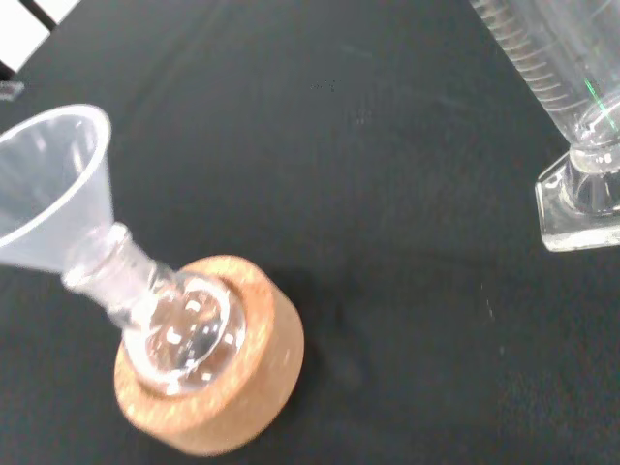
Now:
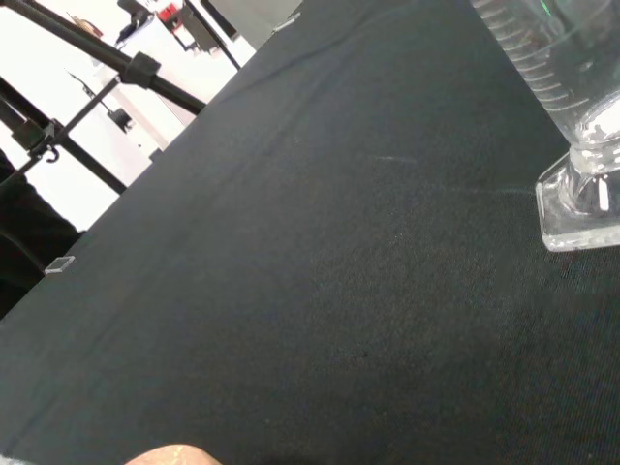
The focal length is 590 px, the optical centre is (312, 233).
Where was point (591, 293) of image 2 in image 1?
[488, 180]
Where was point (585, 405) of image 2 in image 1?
[476, 245]
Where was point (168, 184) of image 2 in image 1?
[118, 26]
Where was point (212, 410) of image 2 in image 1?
[219, 237]
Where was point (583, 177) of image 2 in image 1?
moved
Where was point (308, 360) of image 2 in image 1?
[294, 208]
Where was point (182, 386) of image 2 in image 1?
[187, 218]
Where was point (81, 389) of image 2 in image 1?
hidden
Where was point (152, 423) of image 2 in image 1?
[166, 244]
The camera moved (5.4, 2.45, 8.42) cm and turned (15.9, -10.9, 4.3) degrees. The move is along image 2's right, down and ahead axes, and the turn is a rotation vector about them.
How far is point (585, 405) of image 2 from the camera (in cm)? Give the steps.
In image 1: (476, 245)
Lens distortion: small
With the camera's turn undone = (476, 245) rotated by (-15.9, 10.9, -4.3) degrees = (624, 403)
Parallax in x = 624 - 585 = 39 px
Pixels from centre = 624 - 312 = 312 px
Depth = (focal length * move right - pixels from centre * move ahead) / parallax = (590 * 5.4 - 312 * 8.42) / 39 = (3186 - 2627.04) / 39 = 558.96 / 39 = 14.3 cm
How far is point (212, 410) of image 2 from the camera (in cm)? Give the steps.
In image 1: (219, 237)
Lens distortion: small
With the camera's turn undone = (219, 237) rotated by (-15.9, 10.9, -4.3) degrees = (338, 408)
Parallax in x = 338 - 212 = 126 px
Pixels from centre = 338 - 312 = 26 px
Depth = (focal length * move right - pixels from centre * move ahead) / parallax = (590 * 5.4 - 26 * 8.42) / 126 = (3186 - 218.92) / 126 = 2967.08 / 126 = 23.5 cm
